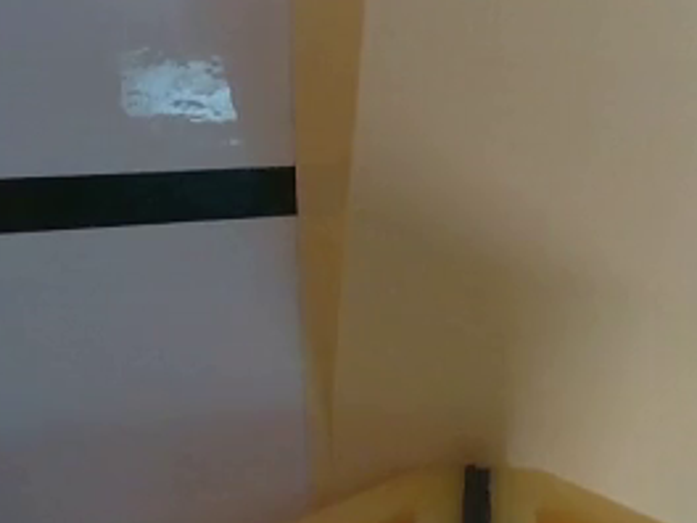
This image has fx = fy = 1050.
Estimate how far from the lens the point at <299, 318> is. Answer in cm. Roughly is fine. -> ~9 centimeters
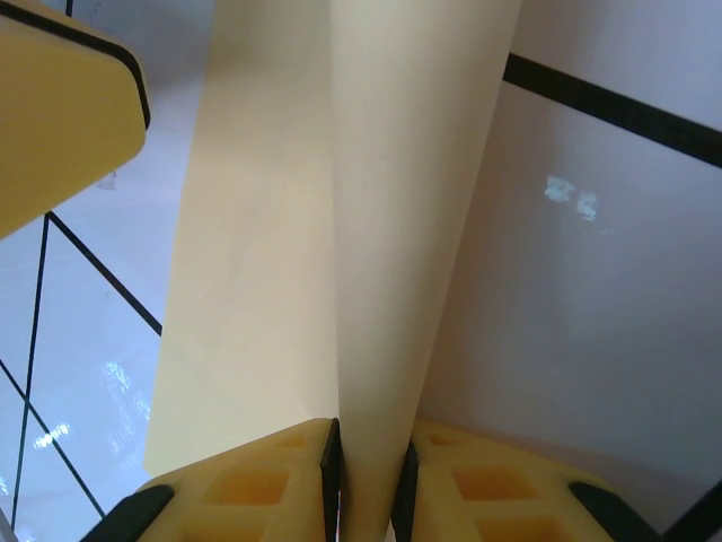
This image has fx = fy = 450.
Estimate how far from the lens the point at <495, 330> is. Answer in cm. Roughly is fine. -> ~8 centimeters
